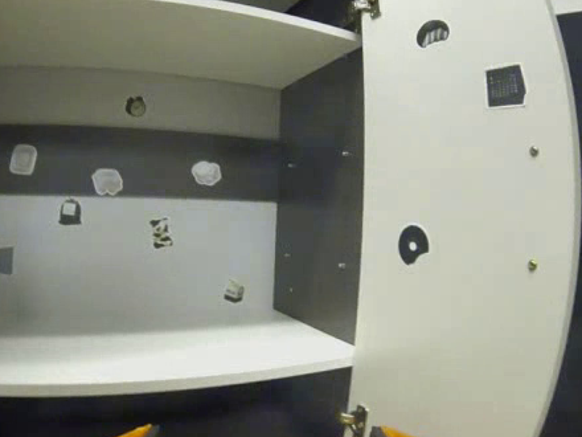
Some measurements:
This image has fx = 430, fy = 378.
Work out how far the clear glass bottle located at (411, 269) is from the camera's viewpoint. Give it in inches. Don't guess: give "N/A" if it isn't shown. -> N/A
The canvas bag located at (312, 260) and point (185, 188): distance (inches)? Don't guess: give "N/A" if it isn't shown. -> N/A
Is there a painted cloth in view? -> no
